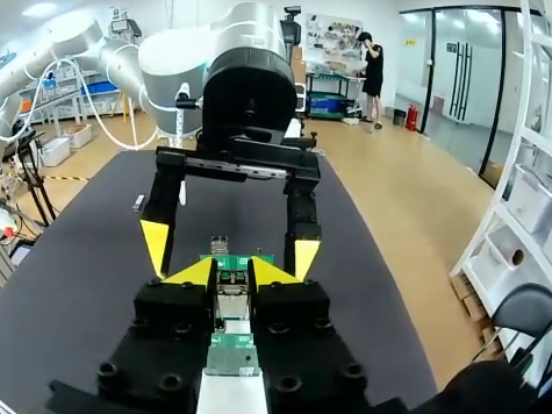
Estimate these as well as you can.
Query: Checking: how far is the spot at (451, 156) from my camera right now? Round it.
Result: 10 feet
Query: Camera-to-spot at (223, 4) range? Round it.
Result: 10 feet
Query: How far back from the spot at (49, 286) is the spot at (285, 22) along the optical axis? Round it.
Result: 5 feet
